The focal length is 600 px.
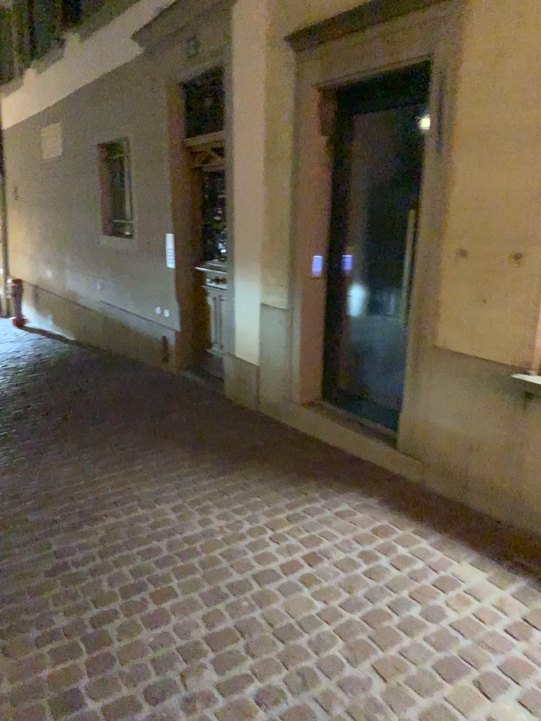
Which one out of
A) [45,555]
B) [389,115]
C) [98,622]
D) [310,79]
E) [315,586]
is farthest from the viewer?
[310,79]

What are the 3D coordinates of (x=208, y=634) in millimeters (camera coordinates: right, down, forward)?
(-204, 943, 2006)

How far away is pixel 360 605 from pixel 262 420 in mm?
2157

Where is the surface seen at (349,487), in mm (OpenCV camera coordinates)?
(409, 689, 3059)

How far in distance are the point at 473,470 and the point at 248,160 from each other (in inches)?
104

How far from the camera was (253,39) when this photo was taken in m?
3.96

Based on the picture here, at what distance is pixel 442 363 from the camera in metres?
2.91

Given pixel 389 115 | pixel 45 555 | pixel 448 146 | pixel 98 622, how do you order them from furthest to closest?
pixel 389 115 > pixel 448 146 > pixel 45 555 > pixel 98 622

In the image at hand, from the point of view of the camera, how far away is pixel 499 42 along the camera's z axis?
247 centimetres

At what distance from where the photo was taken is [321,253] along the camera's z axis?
3.77 m

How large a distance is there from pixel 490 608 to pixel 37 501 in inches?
86.4

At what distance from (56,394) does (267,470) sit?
96.4 inches

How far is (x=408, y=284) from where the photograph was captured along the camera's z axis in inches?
124

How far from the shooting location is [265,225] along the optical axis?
4.11 metres

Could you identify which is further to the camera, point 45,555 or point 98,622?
point 45,555

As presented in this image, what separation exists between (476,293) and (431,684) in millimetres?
1617

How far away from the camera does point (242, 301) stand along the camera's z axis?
14.9 ft

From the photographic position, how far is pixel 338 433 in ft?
12.0

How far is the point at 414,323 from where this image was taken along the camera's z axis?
9.99ft

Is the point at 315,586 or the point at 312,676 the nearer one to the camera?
the point at 312,676

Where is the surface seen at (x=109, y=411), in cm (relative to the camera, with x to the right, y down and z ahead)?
(-119, 44, 445)

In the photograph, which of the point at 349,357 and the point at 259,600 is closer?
the point at 259,600

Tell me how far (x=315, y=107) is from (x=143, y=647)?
118 inches
